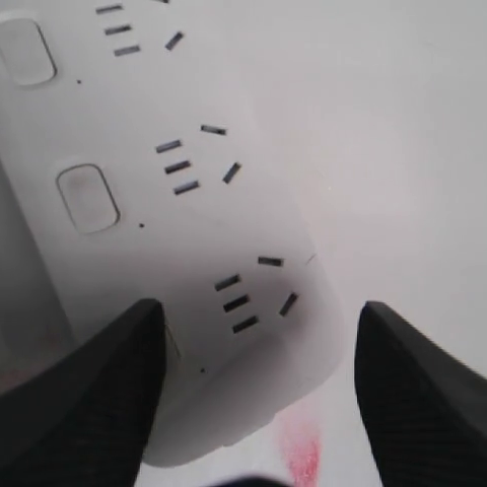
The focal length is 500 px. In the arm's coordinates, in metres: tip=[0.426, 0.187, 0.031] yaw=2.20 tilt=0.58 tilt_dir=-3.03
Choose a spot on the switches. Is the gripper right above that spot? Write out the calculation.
Switches: at (88, 198)
Where the gripper would land: (237, 352)
Error right in the picture ≈ -0.041 m
Error up in the picture ≈ 0.040 m
Picture right, in the arm's axes = (cos(yaw), sin(yaw)) = (cos(2.20), sin(2.20)) = (-0.589, 0.808)
Picture up, in the arm's axes = (-sin(yaw), cos(yaw)) = (-0.808, -0.589)
Move = error right · picture right + error up · picture up = -0.041 · (-0.589, 0.808) + 0.040 · (-0.808, -0.589) = (-0.008, -0.057) m
Goal = tip + move = (0.426, 0.187) + (-0.008, -0.057) = (0.418, 0.130) m
Distance to move = √((-0.008)² + (-0.057)²) = 0.058 m
Lined up (within 0.02 m)? 0.058 ≥ 0.02, so no
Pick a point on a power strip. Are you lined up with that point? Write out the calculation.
Power strip: at (236, 255)
Where the gripper would land: (237, 352)
Error right in the picture ≈ -0.001 m
Error up in the picture ≈ 0.026 m
Picture right, in the arm's axes = (cos(yaw), sin(yaw)) = (cos(2.20), sin(2.20)) = (-0.589, 0.808)
Picture up, in the arm's axes = (-sin(yaw), cos(yaw)) = (-0.808, -0.589)
Move = error right · picture right + error up · picture up = -0.001 · (-0.589, 0.808) + 0.026 · (-0.808, -0.589) = (-0.020, -0.016) m
Goal = tip + move = (0.426, 0.187) + (-0.020, -0.016) = (0.406, 0.171) m
Distance to move = √((-0.020)² + (-0.016)²) = 0.026 m
Lined up (within 0.02 m)? 0.026 ≥ 0.02, so no
